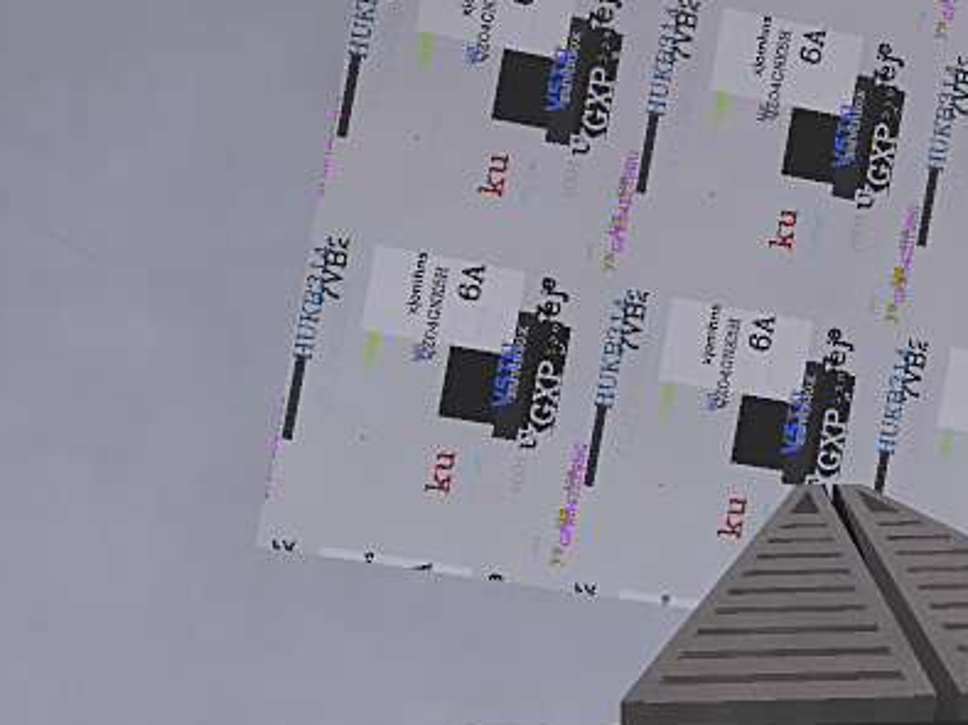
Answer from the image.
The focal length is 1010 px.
Input: Checking alignment with the sheet of paper at pixel x=856, y=205: does the arm go left or right?
Output: To line up with the sheet of paper at pixel x=856, y=205, the gripper must shift right.
Input: teleop check: sideways distance from claw to the point at x=522, y=453?
Output: For the fingers to line up with the point at x=522, y=453, the hand should shift 5.4 centimeters left.
Input: Where along the depth axis is the sheet of paper at pixel x=856, y=205, counting from the camera?
Output: The photo places the sheet of paper at pixel x=856, y=205 at a depth of 26.3 centimeters.
Input: What's the depth of the point at x=522, y=453 in this frame?
Output: Relative to the camera, the point at x=522, y=453 sits at a depth of 25.4 centimeters.
Input: Measure how far the sheet of paper at pixel x=856, y=205 sits above or below the gripper's centerline in the wrist view.
Output: In the tool frame, the up-or-down offset from the tool line to the sheet of paper at pixel x=856, y=205 is 0.9 centimeters up.
